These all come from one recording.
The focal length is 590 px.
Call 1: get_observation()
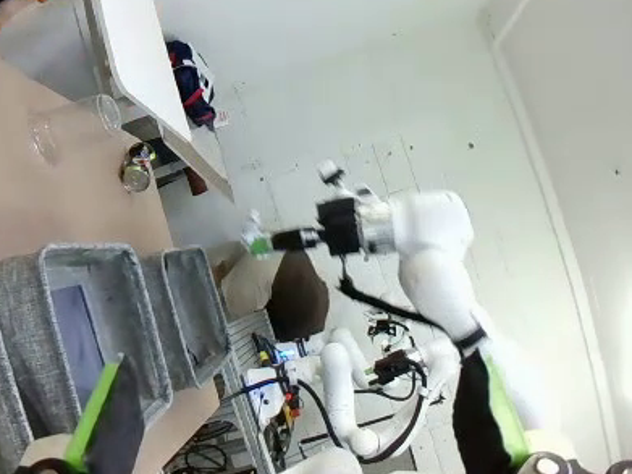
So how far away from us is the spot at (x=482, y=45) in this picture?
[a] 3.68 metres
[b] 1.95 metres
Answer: [a]
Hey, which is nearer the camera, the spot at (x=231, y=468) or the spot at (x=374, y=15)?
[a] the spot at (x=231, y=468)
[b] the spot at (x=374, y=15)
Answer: [a]
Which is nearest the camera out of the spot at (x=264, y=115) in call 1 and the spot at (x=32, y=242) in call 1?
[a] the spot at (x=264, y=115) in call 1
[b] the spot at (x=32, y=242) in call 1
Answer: [b]
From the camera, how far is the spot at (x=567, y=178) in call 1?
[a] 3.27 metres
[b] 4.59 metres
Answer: [a]
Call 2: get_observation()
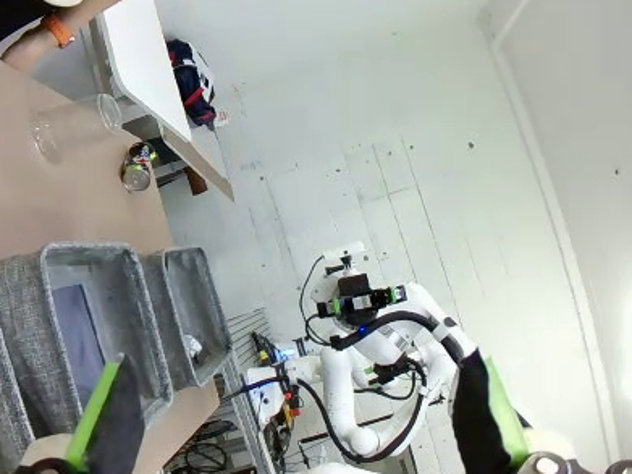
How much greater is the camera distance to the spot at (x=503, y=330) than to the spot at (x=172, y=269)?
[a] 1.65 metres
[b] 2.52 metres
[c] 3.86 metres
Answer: [b]
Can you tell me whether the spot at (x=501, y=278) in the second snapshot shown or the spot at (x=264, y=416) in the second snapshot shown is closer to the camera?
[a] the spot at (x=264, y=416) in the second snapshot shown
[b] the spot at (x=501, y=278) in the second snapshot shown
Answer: [a]
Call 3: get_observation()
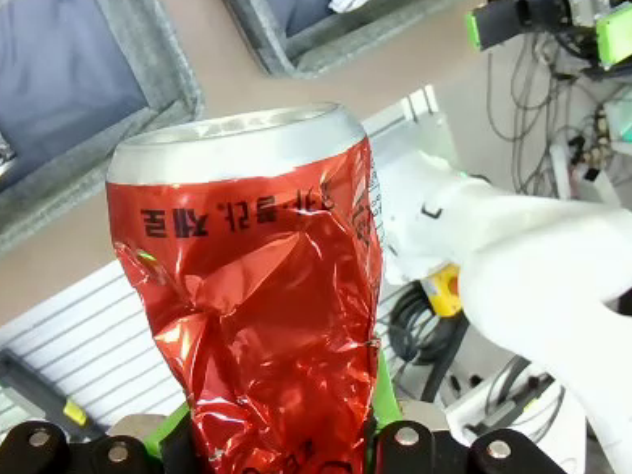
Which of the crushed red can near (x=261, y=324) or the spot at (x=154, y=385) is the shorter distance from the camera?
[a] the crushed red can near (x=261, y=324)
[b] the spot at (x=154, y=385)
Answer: [a]
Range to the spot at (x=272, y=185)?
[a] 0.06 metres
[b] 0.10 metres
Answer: [b]
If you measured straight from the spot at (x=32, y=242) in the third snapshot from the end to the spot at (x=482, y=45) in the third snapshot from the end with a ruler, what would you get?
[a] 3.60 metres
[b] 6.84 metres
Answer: [a]
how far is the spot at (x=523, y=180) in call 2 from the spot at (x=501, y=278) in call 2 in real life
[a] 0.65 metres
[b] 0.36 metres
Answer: [a]
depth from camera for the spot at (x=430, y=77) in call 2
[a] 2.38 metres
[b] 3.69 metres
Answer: [b]
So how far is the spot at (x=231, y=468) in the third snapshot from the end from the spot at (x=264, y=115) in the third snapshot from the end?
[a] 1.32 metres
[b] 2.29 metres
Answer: [b]
